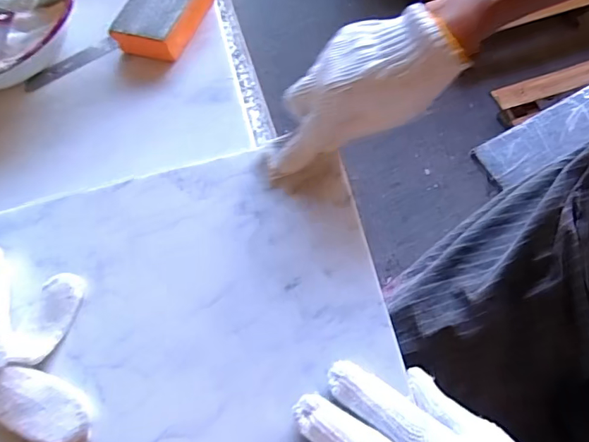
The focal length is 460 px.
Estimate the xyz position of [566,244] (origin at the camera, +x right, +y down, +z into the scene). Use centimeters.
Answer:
(23.2, 2.1, 37.1)

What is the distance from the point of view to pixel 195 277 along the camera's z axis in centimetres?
35.1

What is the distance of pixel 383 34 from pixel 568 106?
1.197ft

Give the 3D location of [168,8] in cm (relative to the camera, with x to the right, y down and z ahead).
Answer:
(-11.6, -20.0, 43.6)

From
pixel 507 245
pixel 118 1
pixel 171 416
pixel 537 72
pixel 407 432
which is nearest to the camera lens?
pixel 407 432

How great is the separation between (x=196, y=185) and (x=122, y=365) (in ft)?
0.430

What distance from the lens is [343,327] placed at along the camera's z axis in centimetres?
31.8

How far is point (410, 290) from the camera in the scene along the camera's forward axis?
0.441 m

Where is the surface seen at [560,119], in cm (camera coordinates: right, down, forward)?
(33.7, -12.7, 53.4)

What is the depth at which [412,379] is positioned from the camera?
310 millimetres

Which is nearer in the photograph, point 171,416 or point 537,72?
point 171,416

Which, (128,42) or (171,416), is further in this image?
(128,42)

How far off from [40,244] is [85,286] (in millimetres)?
53

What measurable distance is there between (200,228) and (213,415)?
0.126 metres

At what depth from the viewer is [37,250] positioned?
375mm

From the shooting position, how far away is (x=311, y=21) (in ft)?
4.950

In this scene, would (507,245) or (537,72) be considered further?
(537,72)

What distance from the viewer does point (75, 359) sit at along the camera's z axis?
0.338 metres

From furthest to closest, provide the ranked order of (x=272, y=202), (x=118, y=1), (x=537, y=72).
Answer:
(x=537, y=72), (x=118, y=1), (x=272, y=202)

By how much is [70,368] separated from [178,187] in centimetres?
13.6

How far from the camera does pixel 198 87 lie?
0.429m

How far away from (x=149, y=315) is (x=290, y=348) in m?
0.099

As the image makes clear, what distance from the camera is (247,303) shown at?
0.338 meters
